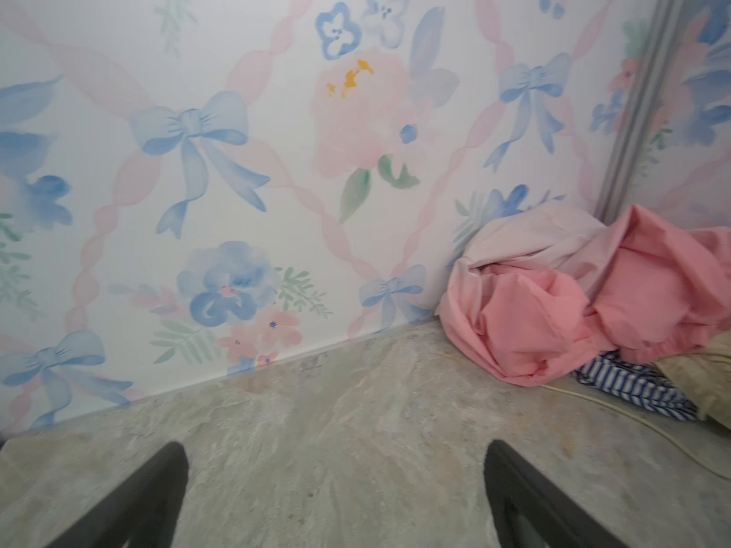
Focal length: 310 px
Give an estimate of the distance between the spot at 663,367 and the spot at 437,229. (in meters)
0.362 meters
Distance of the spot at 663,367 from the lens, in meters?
0.456 meters
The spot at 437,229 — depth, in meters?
0.600 meters
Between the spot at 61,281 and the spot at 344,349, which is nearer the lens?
The spot at 61,281
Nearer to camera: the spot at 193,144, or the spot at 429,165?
The spot at 193,144
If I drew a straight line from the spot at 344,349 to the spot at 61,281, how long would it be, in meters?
0.434 meters
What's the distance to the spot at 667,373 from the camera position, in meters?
0.451 meters
